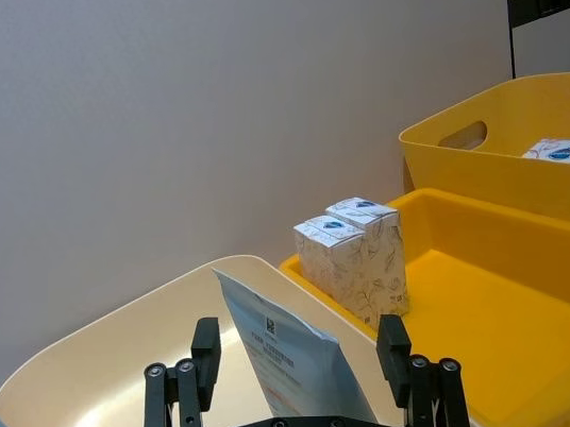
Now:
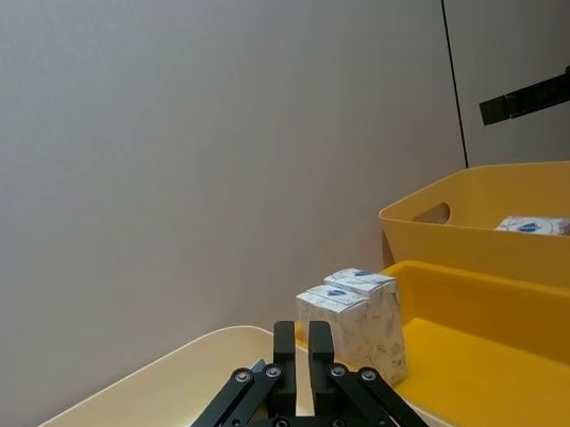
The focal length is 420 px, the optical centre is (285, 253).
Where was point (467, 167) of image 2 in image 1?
[513, 77]
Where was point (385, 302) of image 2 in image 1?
[384, 236]
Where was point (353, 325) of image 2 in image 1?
[345, 260]
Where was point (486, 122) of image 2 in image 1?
[513, 24]
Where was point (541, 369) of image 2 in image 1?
[554, 312]
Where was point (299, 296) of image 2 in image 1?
[296, 228]
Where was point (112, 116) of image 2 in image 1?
[90, 32]
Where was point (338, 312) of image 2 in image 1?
[329, 247]
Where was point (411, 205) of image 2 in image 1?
[438, 125]
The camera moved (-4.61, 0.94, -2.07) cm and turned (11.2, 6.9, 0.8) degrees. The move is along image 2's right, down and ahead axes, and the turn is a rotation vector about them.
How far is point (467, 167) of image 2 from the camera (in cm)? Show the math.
Same point in image 1: (513, 77)
Lens distortion: small
With the camera's turn undone = (513, 77) rotated by (-11.2, -6.9, -0.8) degrees = (439, 171)
Disparity in x = 439 - 467 = -28 px
Pixels from centre = 439 - 285 = 154 px
Depth = (focal length * move right - pixels from centre * move ahead) / disparity = (420 * (-4.61) - 154 * (-2.07)) / (-28) = (-1936.2 - (-318.78)) / (-28) = -1617.42 / (-28) = 57.8 cm
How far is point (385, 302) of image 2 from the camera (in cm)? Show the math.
Same point in image 1: (384, 236)
Lens distortion: small
With the camera's turn undone = (384, 236) rotated by (-11.2, -6.9, -0.8) degrees = (333, 317)
Disparity in x = 333 - 385 = -52 px
Pixels from centre = 333 - 285 = 48 px
Depth = (focal length * move right - pixels from centre * move ahead) / disparity = (420 * (-4.61) - 48 * (-2.07)) / (-52) = (-1936.2 - (-99.36)) / (-52) = -1836.84 / (-52) = 35.3 cm
